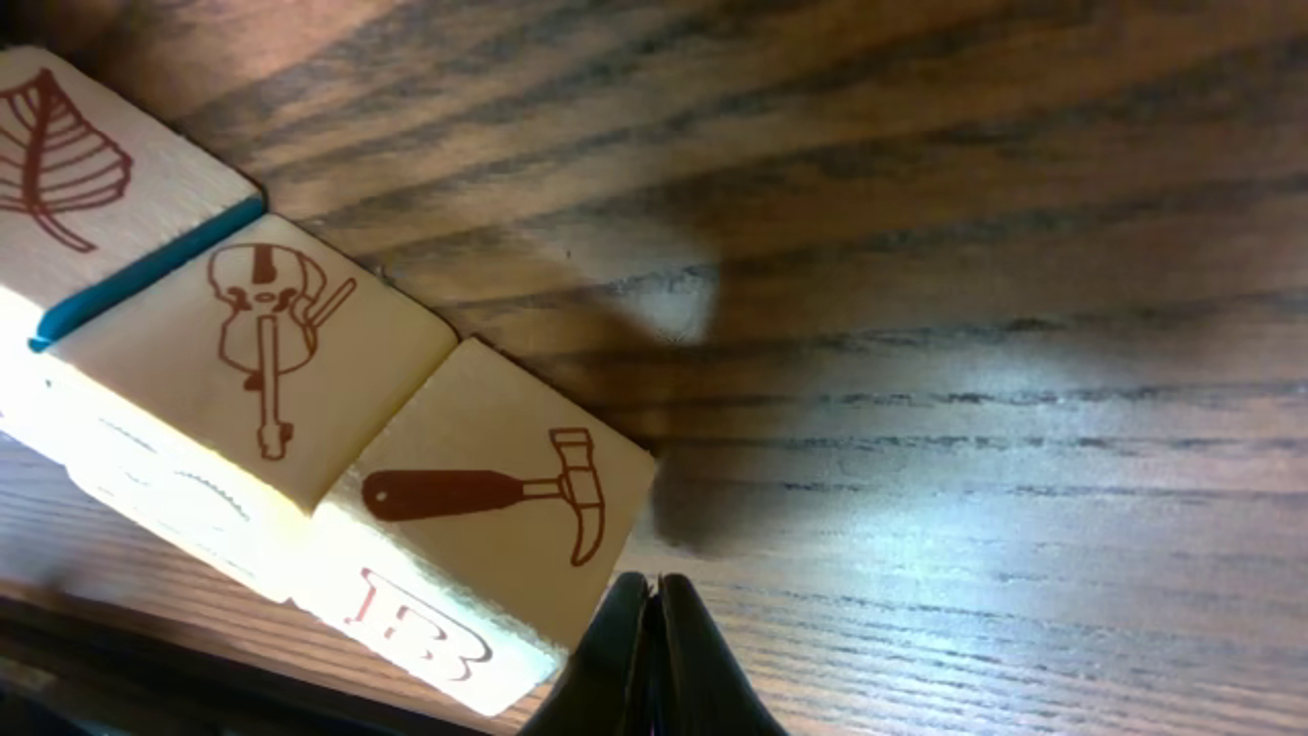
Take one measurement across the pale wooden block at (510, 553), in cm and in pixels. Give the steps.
True span: about 3.0 cm
Edges: (363, 455), (594, 609)
Span in pixels = sqrt((594 - 363)^2 + (609 - 455)^2) = 278 px
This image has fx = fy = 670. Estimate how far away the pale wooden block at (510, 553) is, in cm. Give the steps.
Distance = focal length * true span / span in pixels = 670 * 3.0 / 278 = 7.2 cm
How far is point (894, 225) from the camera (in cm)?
6.0
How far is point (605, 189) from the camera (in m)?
0.067
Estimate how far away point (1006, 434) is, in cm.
7.0
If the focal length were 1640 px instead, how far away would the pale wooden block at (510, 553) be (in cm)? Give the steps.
Distance = focal length * true span / span in pixels = 1640 * 3.0 / 278 = 17.7 cm
